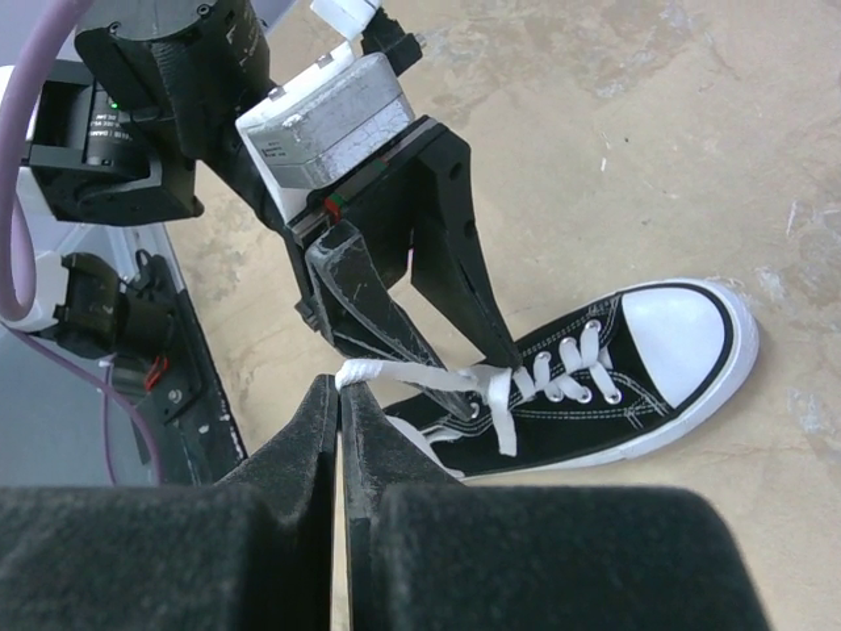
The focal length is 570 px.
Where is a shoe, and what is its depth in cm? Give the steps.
Pixel: (635, 367)
Edge pixels: (540, 328), (576, 467)
Span in the image = sqrt((576 - 540)^2 + (467 - 328)^2) = 144 px
Actual span: about 8.5 cm
Depth = focal length * actual span / span in the image = 570 * 8.5 / 144 = 33.6 cm
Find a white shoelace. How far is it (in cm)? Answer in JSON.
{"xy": [484, 380], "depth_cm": 33.1}
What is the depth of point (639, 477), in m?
0.333
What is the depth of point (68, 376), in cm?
72.9
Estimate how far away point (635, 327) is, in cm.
31.7
